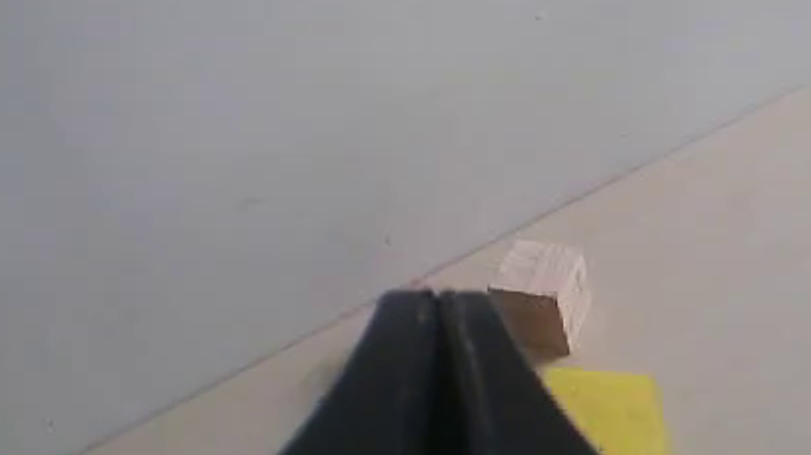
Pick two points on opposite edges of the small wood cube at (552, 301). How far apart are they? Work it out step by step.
Real span ≈ 6.5 cm
Edge pixels: (497, 278), (585, 315)
Span in the image = √((585 − 497)² + (315 − 278)²) = 95 px
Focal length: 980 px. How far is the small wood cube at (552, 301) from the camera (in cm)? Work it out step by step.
Distance = focal length × real span / span in the image = 980 × 6.5 / 95 = 67.1 cm
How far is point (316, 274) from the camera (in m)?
0.706
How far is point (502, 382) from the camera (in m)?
0.093
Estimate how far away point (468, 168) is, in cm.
73.0
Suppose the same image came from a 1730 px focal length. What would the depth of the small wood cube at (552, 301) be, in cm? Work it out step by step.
Distance = focal length × real span / span in the image = 1730 × 6.5 / 95 = 118.4 cm
